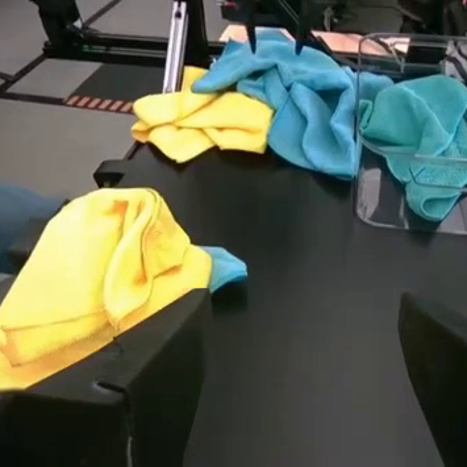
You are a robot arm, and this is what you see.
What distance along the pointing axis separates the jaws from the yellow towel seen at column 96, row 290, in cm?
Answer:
18.4 cm
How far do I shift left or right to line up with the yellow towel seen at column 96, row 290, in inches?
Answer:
5.4 in to the left
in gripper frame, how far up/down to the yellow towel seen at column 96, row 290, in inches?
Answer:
3.8 in down
